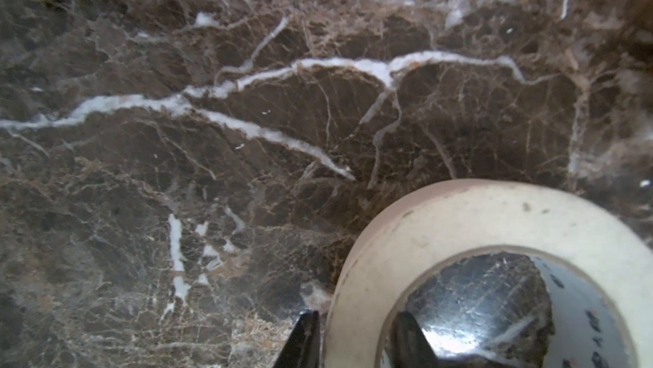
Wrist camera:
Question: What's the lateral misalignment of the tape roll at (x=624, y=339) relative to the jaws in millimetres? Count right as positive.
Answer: 82

